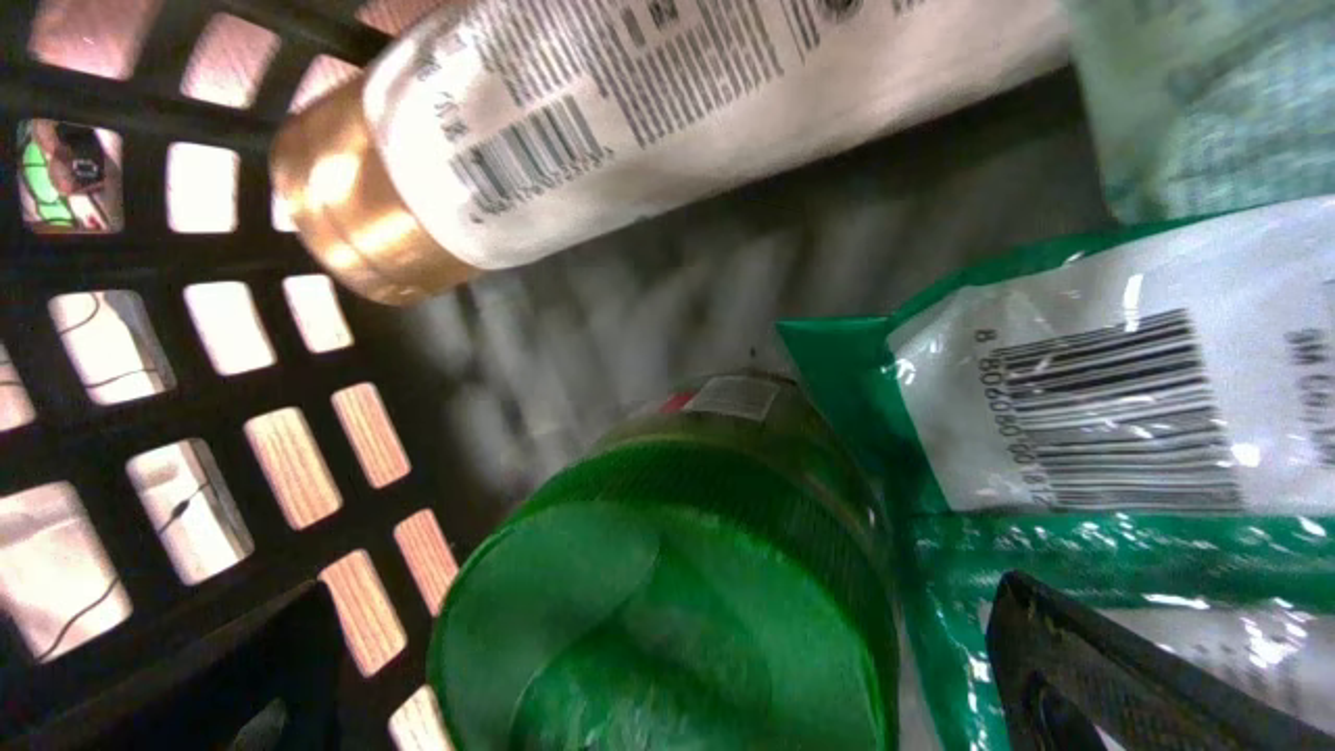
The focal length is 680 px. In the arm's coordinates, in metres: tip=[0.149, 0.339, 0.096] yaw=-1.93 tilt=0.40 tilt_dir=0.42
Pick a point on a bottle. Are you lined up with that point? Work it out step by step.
Bottle: at (549, 117)
Going straight down, the gripper lands at: (663, 615)
Offset right in the image ~ -0.030 m
Offset up in the image ~ 0.073 m
Image right, in the arm's axes = (cos(yaw), sin(yaw)) = (cos(-1.93), sin(-1.93)) = (-0.352, -0.936)
Image up, in the arm's axes = (-sin(yaw), cos(yaw)) = (0.936, -0.352)
Move = offset right * image right + offset up * image up = -0.030 * (-0.352, -0.936) + 0.073 * (0.936, -0.352) = (0.079, 0.002) m
Target = tip + move = (0.149, 0.339) + (0.079, 0.002) = (0.228, 0.341) m
Distance to move = sqrt(0.079**2 + 0.002**2) = 0.079 m
Lined up (within 0.02 m)? 0.079 >= 0.02, so no
